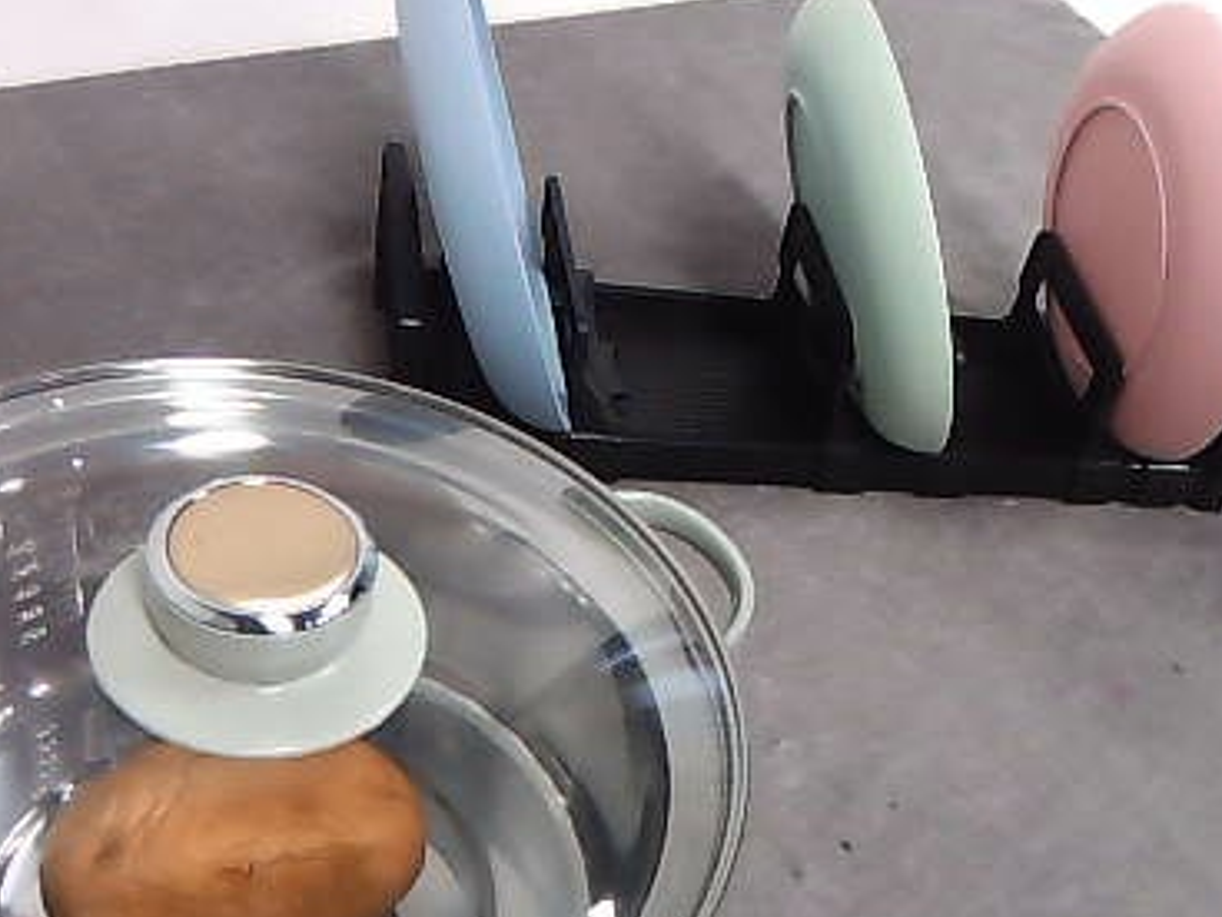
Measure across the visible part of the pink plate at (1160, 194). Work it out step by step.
True size ≈ 19.4 cm
Edges: (1162, 8), (1162, 456)
Size in pixels = 456 − 8 = 448 px
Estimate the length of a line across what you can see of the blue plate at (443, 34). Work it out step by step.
True size ≈ 3.4 cm
Edges: (426, 180), (520, 159)
Size in pixels = √((520 − 426)² + (180 − 159)²) = 96 px
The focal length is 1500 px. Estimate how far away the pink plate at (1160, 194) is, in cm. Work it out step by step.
Depth = focal length × true size / size in pixels = 1500 × 19.4 / 448 = 65.0 cm
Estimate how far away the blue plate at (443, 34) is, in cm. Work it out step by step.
Depth = focal length × true size / size in pixels = 1500 × 3.4 / 96 = 53.1 cm
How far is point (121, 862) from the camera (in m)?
0.377
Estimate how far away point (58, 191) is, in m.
0.685
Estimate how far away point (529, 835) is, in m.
0.479
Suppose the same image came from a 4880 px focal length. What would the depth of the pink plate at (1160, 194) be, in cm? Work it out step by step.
Depth = focal length × true size / size in pixels = 4880 × 19.4 / 448 = 211.3 cm
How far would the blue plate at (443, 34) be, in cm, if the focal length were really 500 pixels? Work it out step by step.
Depth = focal length × true size / size in pixels = 500 × 3.4 / 96 = 17.7 cm
